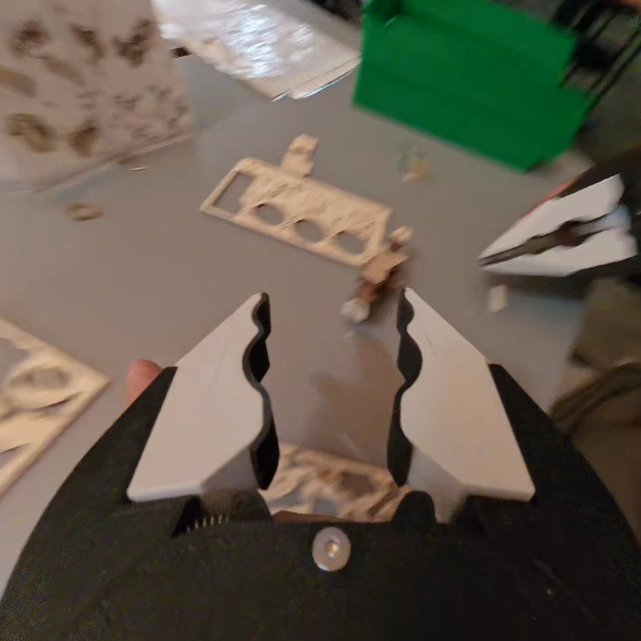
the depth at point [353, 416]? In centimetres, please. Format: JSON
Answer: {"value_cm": 23}
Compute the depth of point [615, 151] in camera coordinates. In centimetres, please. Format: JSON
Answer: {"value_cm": 208}
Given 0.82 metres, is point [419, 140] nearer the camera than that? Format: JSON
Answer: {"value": true}
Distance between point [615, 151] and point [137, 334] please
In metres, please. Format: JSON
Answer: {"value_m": 3.00}
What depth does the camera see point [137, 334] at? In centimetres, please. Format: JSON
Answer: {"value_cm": 24}
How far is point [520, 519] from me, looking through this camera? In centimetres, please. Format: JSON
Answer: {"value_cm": 6}
